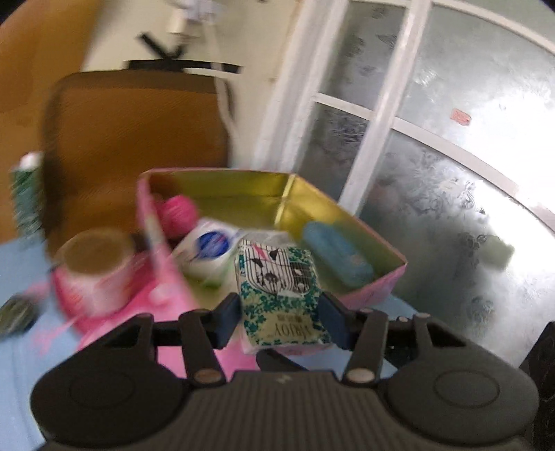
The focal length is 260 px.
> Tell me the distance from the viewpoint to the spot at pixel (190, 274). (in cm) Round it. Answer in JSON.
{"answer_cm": 29}
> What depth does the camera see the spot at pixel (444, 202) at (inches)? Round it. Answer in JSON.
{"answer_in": 14}
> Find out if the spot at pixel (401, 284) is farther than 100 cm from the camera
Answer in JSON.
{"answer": false}
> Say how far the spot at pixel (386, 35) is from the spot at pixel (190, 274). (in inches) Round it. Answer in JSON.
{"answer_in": 21}
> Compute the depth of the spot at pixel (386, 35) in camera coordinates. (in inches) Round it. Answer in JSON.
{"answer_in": 14}
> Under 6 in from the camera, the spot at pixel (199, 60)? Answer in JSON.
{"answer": false}
